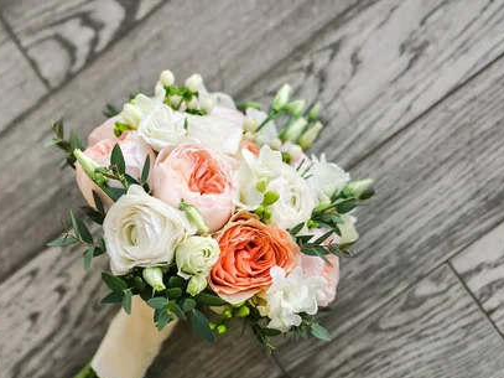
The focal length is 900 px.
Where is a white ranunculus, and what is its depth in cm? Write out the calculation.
Pixel: (143, 231)
Edges: (107, 246), (185, 215)
Span in pixels = √((185 − 107)² + (246 − 215)²) = 84 px
Actual span ≈ 6.6 cm
Depth = focal length × actual span ÷ span in pixels = 900 × 6.6 ÷ 84 = 70.7 cm
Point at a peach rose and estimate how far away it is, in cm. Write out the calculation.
Pixel: (250, 257)
Edges: (216, 291), (279, 228)
Span in pixels = √((279 − 216)² + (291 − 228)²) = 89 px
Actual span ≈ 7.3 cm
Depth = focal length × actual span ÷ span in pixels = 900 × 7.3 ÷ 89 = 73.8 cm
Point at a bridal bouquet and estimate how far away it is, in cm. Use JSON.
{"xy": [206, 224], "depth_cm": 72.9}
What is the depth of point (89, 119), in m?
1.006
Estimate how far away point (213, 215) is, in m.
0.721
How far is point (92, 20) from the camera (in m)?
1.007
